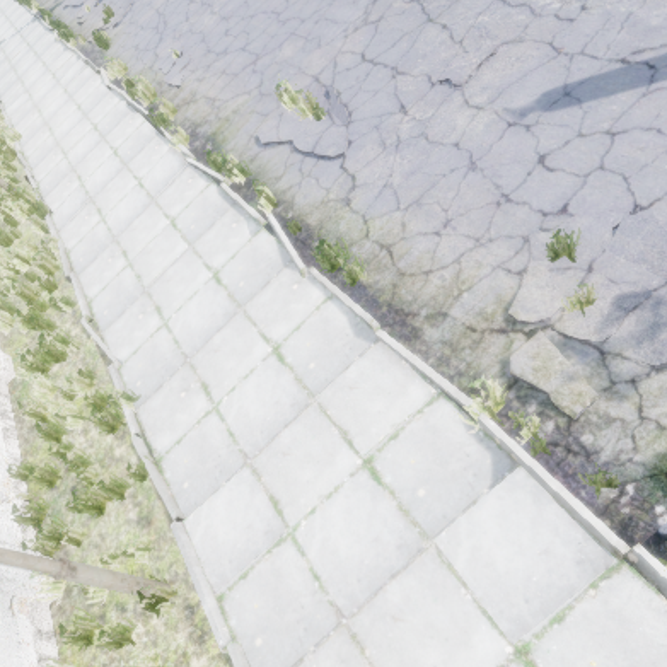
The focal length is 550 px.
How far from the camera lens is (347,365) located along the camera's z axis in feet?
19.4

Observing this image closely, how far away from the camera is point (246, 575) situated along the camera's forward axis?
16.9 feet

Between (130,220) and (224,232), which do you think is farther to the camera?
(130,220)

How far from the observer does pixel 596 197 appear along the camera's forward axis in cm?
556

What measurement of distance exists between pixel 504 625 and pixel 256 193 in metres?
6.56

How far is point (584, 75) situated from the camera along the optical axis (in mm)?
6488

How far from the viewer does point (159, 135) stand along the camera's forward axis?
11.3 m

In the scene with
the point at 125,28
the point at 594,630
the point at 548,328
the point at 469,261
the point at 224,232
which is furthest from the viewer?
the point at 125,28

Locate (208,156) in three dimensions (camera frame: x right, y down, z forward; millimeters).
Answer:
(-2040, -2856, 9009)

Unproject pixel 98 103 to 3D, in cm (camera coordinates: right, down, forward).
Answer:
(-604, -584, 1413)

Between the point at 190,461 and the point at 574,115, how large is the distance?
5806mm

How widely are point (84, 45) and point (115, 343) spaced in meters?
13.8

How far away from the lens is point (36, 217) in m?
12.3

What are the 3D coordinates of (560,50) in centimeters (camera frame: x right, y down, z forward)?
(271, -337, 689)

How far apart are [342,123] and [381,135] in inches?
35.3

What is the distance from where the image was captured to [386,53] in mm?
8720

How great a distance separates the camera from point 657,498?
13.0ft

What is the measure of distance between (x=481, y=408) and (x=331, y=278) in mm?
2718

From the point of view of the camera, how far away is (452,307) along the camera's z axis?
5.67 metres

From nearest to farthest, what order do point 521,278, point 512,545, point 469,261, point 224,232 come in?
point 512,545 < point 521,278 < point 469,261 < point 224,232

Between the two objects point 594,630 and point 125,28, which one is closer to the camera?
point 594,630

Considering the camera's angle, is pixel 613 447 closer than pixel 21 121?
Yes

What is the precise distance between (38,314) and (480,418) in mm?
8305
